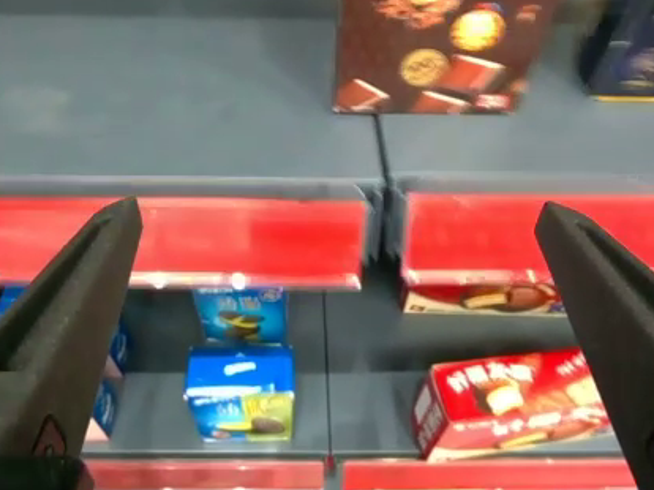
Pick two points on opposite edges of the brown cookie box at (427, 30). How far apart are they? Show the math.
Real size ≈ 9.1 cm
Edge pixels: (337, 30), (547, 30)
Apparent size = 547 − 337 = 210 px
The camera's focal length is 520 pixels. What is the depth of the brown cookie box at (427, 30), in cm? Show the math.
Distance = focal length × real size / apparent size = 520 × 9.1 / 210 = 22.5 cm
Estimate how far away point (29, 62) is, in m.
0.282
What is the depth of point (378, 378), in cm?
60.0
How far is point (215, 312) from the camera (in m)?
0.563
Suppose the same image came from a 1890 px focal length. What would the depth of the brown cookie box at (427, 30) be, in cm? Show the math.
Distance = focal length × real size / apparent size = 1890 × 9.1 / 210 = 81.9 cm
